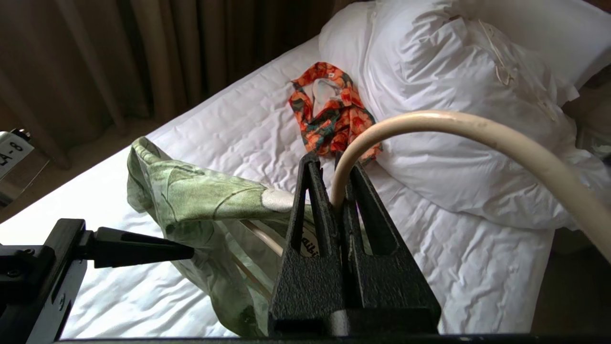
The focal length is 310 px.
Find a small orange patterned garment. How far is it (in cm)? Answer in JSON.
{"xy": [329, 114], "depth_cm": 97.4}
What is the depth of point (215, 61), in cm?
175.7
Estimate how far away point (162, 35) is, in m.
1.463
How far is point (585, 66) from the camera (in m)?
1.150
